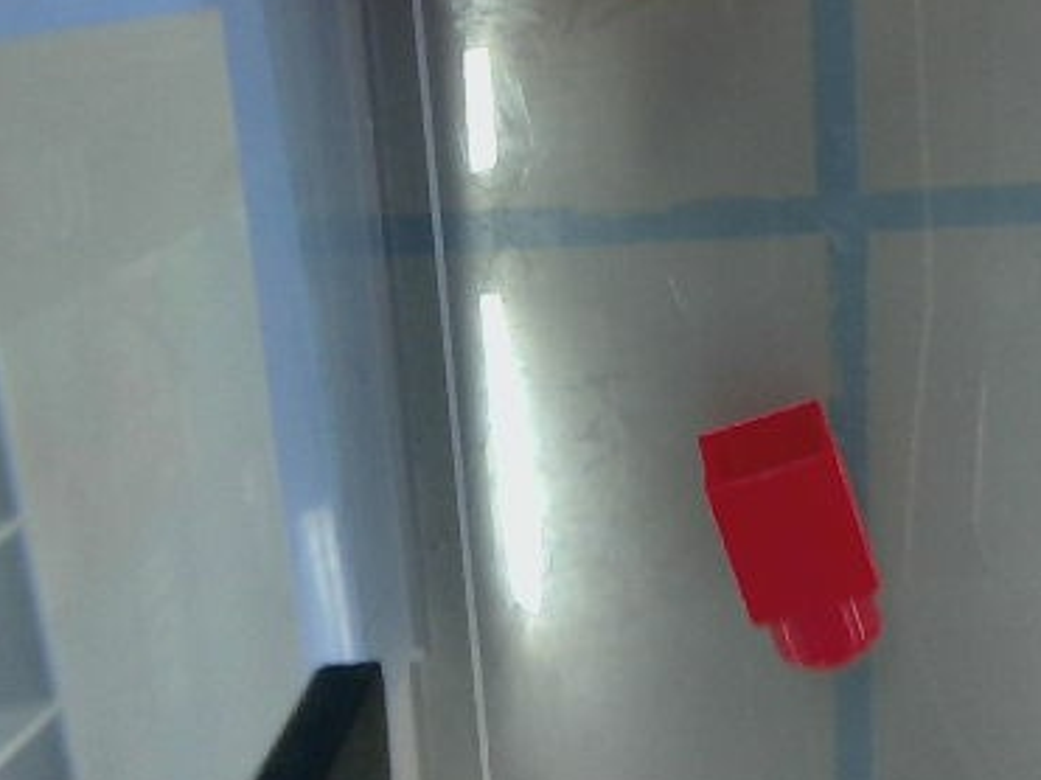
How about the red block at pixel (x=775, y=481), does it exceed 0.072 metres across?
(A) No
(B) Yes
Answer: (A)
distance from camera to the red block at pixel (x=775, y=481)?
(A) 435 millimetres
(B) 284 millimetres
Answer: (B)
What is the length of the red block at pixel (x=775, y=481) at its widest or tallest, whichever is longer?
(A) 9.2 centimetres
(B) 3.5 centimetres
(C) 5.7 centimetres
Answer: (C)
